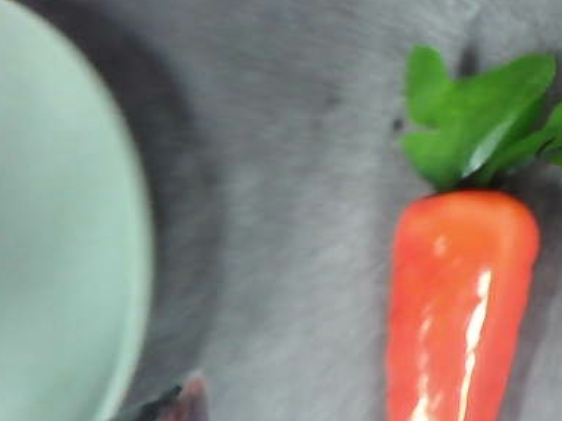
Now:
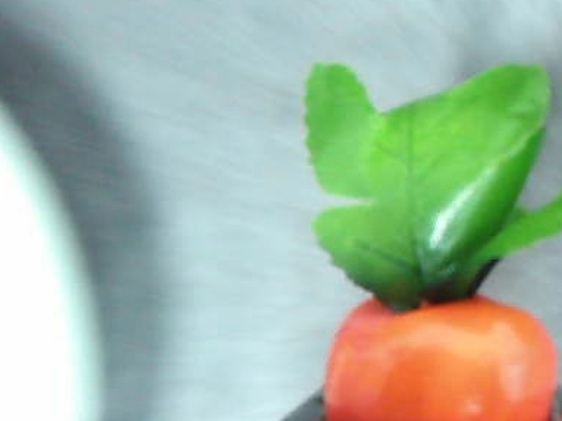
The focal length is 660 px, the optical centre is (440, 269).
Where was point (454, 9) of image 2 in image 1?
[461, 27]
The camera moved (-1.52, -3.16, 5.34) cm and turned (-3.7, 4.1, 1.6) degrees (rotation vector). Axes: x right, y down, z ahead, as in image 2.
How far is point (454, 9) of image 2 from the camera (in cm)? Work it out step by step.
Match in image 1: (461, 27)
Lens distortion: small
Corrected for the turn = (461, 27) rotated by (3.7, -4.1, -1.6) degrees = (406, -23)
Shift in x = 406 - 454 = -48 px
Pixels from centre = 406 - 440 = -34 px
Depth = (focal length * move right - pixels from centre * move ahead) / shift = (660 * (-1.52) - (-34) * 5.34) / (-48) = (-1003.2 - (-181.56)) / (-48) = -821.64 / (-48) = 17.1 cm
